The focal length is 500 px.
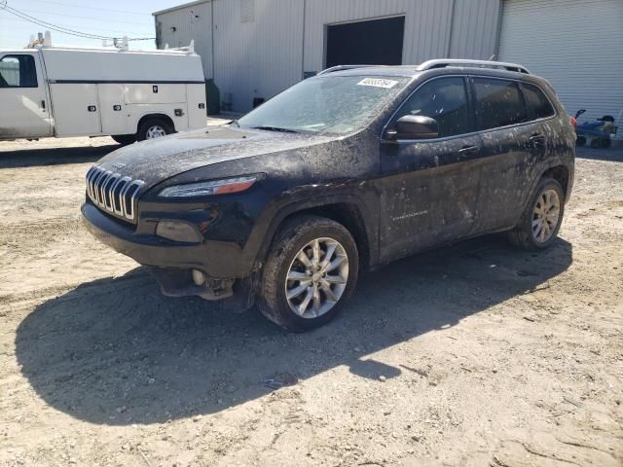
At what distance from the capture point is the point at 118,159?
3.63 m

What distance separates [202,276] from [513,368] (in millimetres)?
2034

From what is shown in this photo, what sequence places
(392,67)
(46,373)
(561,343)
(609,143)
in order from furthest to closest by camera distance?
1. (609,143)
2. (392,67)
3. (561,343)
4. (46,373)

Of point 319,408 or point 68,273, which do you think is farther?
point 68,273

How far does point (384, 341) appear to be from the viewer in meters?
3.48

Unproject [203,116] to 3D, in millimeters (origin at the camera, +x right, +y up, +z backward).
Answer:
(-2733, 2980, -12805)

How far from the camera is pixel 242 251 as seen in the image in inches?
121

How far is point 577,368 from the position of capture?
320cm

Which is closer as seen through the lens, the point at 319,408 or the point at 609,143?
the point at 319,408

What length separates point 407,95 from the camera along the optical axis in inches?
153

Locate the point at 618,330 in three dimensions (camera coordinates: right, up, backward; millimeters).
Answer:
(2265, -714, -3717)

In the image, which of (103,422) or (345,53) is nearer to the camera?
(103,422)

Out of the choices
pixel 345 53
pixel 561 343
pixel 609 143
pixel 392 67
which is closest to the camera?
pixel 561 343

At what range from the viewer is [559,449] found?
2463mm

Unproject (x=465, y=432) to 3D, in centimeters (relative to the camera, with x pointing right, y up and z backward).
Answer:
(79, -102, -257)

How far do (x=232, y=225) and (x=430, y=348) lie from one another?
1572 mm

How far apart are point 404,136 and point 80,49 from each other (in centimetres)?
971

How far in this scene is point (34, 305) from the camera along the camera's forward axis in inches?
151

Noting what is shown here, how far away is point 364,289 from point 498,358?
4.39 feet

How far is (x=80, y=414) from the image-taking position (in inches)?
103

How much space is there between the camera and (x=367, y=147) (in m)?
3.60

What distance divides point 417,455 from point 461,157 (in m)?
2.53

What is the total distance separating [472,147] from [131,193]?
9.00 feet
